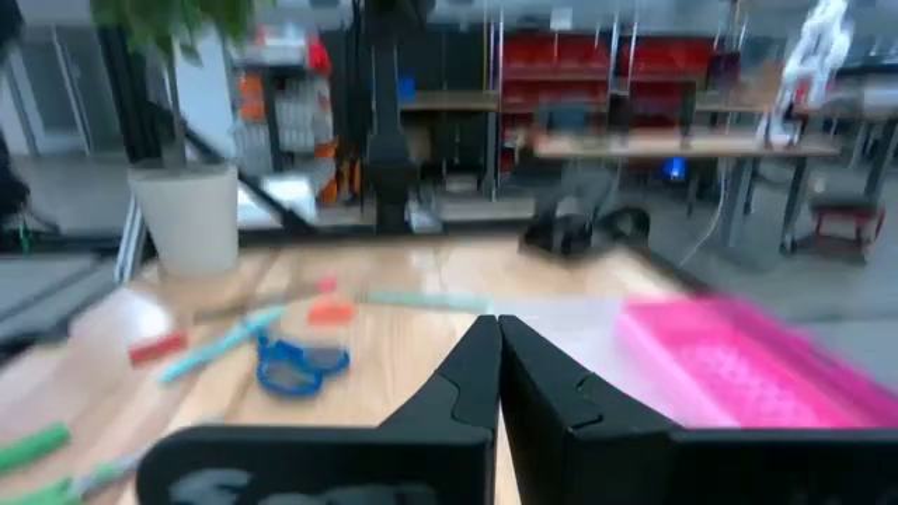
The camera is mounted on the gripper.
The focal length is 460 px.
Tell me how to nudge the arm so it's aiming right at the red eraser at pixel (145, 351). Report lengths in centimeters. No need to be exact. 30 cm to the left and 18 cm down to line up with the red eraser at pixel (145, 351).
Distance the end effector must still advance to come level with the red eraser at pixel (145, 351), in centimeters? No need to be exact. Approx. 27 cm.
